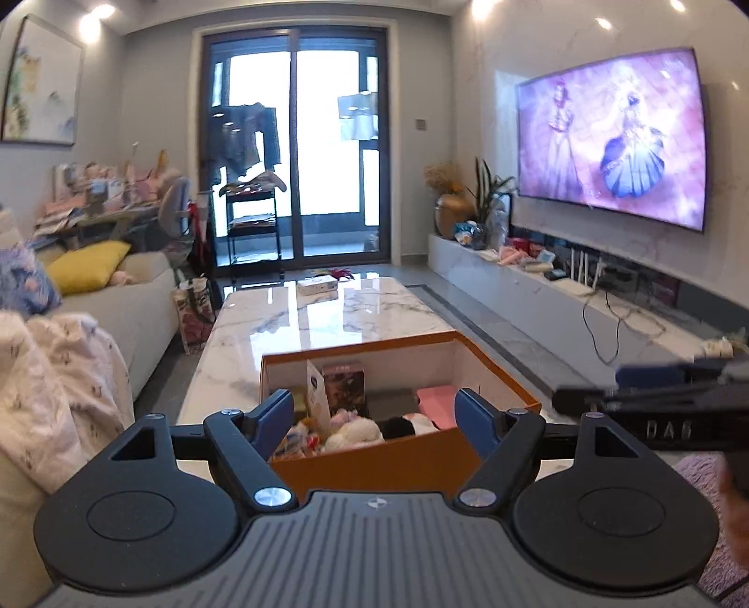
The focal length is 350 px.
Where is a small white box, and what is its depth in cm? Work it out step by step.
Position in the image: (321, 284)
Edges: (296, 289), (337, 281)
Size in pixels = √((337 - 296)² + (289 - 281)²) = 42 px
Physical size ≈ 13.3 cm
Distance from the camera = focal length · physical size / size in pixels = 350 · 13.3 / 42 = 110.8 cm
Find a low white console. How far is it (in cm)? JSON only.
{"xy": [547, 313], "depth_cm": 149.4}
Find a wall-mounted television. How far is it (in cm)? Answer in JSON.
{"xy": [612, 133], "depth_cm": 104.8}
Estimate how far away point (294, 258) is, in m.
3.017
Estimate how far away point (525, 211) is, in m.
1.959
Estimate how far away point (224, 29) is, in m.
2.061
